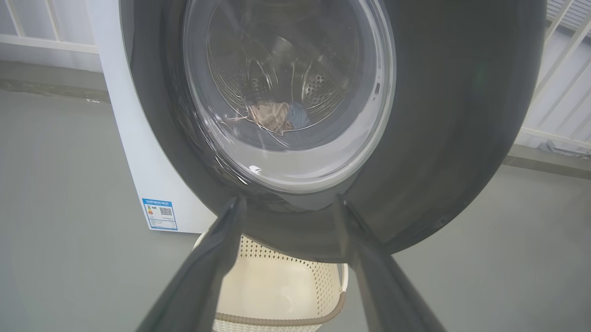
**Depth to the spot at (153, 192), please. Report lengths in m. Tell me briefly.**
0.515 m, roughly.

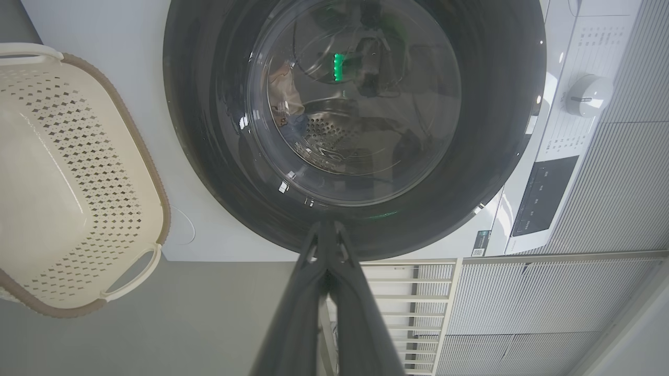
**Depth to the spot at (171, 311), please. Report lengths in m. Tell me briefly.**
0.607 m, roughly.

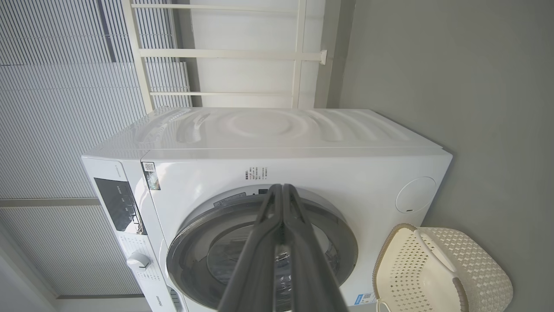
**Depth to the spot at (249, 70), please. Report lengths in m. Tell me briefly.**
1.209 m, roughly.

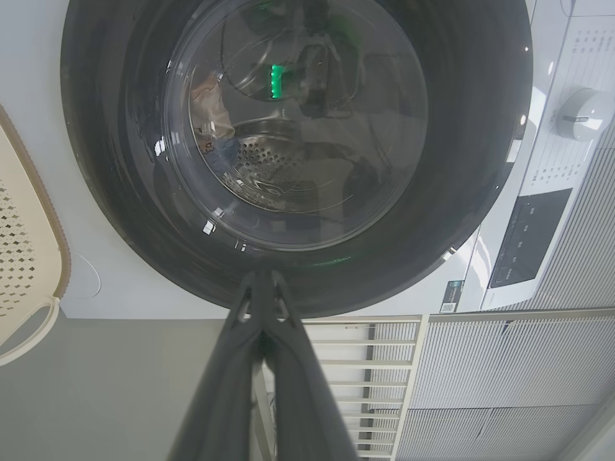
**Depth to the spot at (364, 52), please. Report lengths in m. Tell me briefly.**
0.354 m, roughly.

